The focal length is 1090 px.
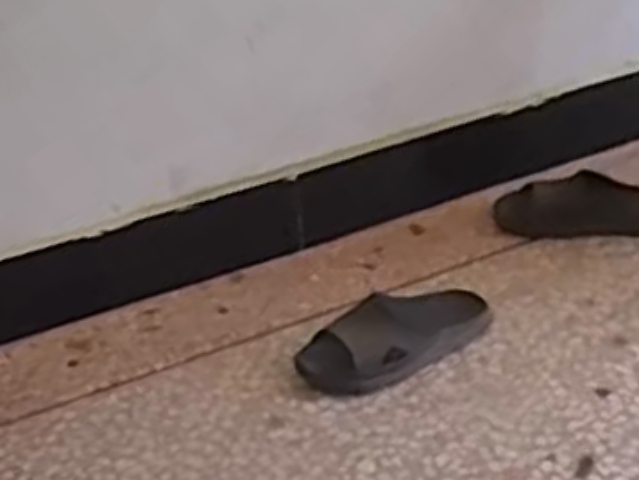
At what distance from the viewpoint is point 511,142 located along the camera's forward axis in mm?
1761

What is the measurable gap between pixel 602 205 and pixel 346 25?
563mm

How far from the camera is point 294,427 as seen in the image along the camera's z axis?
1.311m

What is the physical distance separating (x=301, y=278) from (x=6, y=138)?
1.530 ft

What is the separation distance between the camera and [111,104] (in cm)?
149.6

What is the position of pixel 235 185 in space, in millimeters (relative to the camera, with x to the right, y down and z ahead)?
(-125, -81, 1615)

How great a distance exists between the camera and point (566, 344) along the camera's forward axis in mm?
1416

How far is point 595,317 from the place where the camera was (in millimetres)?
1452

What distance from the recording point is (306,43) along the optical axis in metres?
1.819

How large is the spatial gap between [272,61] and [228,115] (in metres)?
0.148

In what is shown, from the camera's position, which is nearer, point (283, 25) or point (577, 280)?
point (577, 280)

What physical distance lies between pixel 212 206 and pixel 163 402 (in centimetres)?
34.2

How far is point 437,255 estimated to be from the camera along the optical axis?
5.360 ft

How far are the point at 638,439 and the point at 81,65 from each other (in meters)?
0.862

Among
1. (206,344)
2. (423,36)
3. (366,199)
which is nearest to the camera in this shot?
(206,344)

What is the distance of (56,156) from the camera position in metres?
1.496

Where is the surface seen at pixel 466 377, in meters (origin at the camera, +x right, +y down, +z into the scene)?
(0.183, 0.172, 1.370)

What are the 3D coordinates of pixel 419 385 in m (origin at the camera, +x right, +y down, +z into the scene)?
(0.125, 0.182, 1.364)

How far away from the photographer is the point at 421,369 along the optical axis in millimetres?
1384

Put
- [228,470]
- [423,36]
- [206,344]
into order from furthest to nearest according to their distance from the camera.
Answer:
[423,36], [206,344], [228,470]

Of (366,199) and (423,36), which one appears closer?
(366,199)

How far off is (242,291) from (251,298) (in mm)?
19

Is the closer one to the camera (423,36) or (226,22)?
(226,22)
